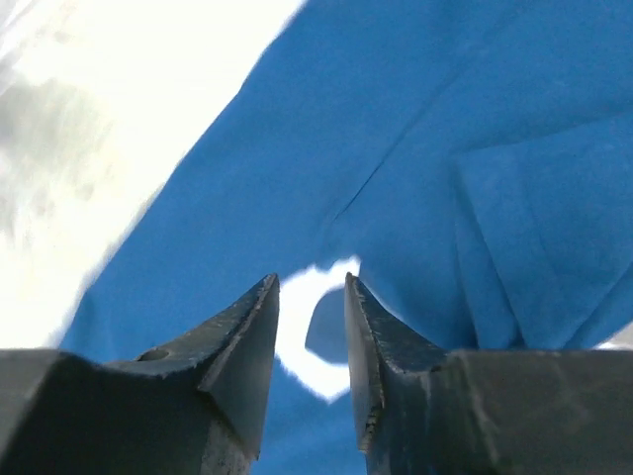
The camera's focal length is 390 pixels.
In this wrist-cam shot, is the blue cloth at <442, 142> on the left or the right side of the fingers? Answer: Right
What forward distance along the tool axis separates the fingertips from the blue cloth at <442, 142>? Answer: Around 3.0 inches
